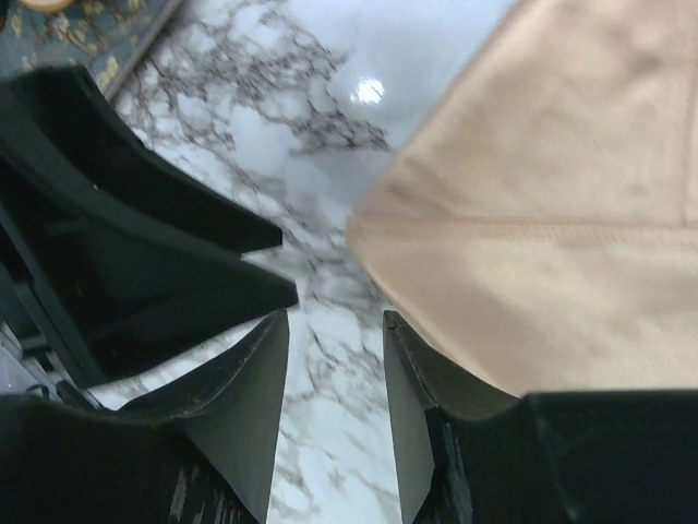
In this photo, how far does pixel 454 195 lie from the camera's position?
0.217 meters

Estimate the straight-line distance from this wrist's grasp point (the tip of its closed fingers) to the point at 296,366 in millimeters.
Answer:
173

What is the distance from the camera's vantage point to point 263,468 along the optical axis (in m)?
0.104

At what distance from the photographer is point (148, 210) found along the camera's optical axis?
0.670 feet

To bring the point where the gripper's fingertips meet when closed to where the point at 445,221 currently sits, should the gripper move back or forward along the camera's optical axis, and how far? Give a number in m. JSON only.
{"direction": "forward", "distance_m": 0.074}

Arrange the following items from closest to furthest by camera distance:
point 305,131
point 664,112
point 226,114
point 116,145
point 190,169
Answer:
point 664,112 → point 116,145 → point 305,131 → point 226,114 → point 190,169

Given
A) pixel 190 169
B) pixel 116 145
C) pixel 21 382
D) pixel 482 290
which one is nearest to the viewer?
pixel 116 145

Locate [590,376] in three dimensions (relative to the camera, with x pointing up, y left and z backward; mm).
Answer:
(-52, -112, -199)

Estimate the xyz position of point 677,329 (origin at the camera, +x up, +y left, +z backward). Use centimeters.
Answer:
(-2.7, -13.5, -17.6)

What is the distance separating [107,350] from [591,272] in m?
0.203

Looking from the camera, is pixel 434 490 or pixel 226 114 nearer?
pixel 434 490

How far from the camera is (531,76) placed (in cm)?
18.6

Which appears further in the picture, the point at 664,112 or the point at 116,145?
the point at 116,145

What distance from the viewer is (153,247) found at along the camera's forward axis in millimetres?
149

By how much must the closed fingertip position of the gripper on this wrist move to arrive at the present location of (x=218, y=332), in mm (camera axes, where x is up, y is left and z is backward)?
(-9, 49, -28)

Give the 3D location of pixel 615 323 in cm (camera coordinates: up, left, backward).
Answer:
(-2.6, -11.7, -18.8)

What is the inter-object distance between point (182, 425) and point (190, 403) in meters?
0.018

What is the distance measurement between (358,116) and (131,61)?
21.3 centimetres

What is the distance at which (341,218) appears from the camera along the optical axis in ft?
0.849

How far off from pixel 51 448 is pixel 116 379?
0.457 feet

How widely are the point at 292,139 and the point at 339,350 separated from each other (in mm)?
139

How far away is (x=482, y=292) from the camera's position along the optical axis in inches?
8.65

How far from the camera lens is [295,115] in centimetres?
26.1

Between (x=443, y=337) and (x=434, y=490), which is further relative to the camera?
(x=443, y=337)

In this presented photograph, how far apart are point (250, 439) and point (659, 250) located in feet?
0.573

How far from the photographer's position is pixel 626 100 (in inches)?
6.66

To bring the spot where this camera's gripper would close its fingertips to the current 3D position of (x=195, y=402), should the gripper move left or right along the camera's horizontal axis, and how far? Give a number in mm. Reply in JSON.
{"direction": "left", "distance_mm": 21}
